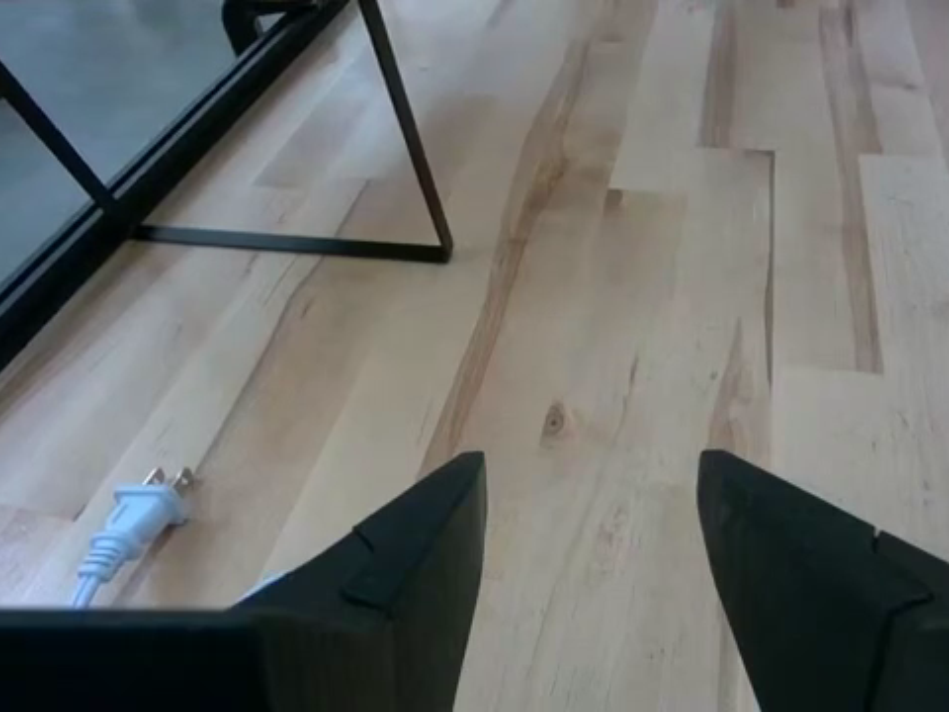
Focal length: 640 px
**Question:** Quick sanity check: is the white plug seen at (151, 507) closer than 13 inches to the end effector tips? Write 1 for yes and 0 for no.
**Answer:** 1

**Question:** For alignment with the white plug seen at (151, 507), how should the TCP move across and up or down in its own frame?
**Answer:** left: 6.0 inches, down: 2.9 inches

